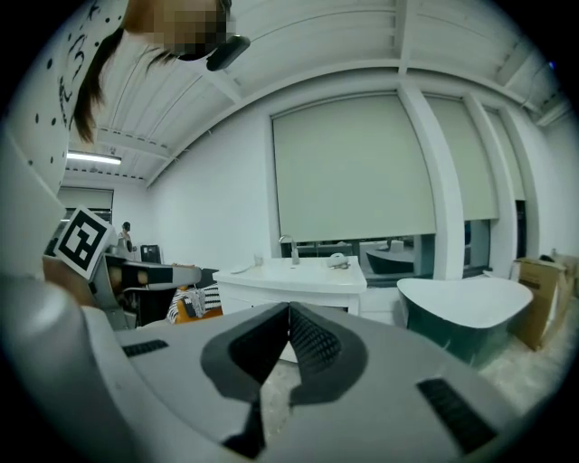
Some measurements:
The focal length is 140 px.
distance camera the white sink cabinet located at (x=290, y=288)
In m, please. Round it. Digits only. 0.7
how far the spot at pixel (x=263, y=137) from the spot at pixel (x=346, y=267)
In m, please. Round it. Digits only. 1.5
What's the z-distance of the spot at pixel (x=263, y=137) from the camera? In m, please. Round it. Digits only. 1.3
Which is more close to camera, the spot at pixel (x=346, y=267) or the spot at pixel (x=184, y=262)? spot at pixel (x=346, y=267)
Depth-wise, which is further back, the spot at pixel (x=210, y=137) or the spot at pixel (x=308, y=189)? spot at pixel (x=210, y=137)
